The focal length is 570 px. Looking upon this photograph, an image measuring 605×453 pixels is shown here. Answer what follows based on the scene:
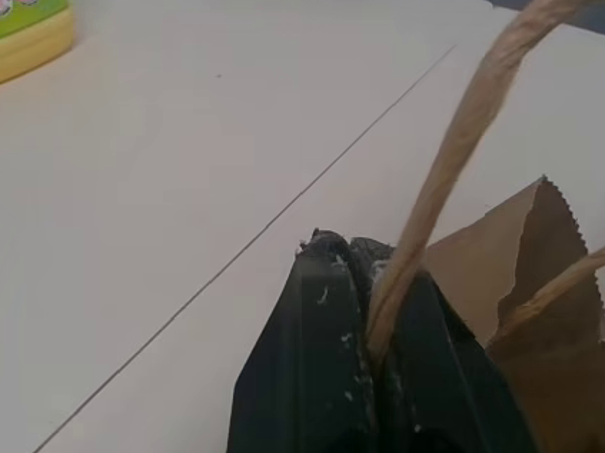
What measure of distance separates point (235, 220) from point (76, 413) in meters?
0.147

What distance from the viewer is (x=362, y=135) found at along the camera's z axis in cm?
42.8

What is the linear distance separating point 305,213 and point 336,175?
0.044 metres

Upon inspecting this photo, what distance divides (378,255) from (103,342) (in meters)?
0.258

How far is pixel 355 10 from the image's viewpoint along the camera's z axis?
0.584 m

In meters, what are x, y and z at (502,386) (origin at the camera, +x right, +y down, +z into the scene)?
(0.022, 0.018, 0.063)

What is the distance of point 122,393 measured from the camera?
0.281 metres

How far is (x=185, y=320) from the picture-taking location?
311 millimetres

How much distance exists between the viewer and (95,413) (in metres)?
0.273

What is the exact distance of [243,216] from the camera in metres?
0.368

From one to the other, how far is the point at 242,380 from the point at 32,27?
491mm

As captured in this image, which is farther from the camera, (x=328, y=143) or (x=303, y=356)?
(x=328, y=143)

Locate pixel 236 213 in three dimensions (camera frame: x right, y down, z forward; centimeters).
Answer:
(-4.3, -0.9, 37.0)

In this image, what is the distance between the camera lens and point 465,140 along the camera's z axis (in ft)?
0.202

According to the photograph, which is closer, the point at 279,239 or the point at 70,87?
the point at 279,239

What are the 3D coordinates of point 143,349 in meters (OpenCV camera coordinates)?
(-0.083, 0.064, 0.298)

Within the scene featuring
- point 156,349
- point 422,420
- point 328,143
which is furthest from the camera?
point 328,143

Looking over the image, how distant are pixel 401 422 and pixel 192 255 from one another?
0.295 m

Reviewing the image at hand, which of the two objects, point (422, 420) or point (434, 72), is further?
point (434, 72)

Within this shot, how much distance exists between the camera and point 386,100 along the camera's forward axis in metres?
0.461

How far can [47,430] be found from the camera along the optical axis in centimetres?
26.7

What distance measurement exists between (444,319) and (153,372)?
0.811 feet

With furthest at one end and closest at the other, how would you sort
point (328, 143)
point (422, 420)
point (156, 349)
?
point (328, 143) > point (156, 349) > point (422, 420)
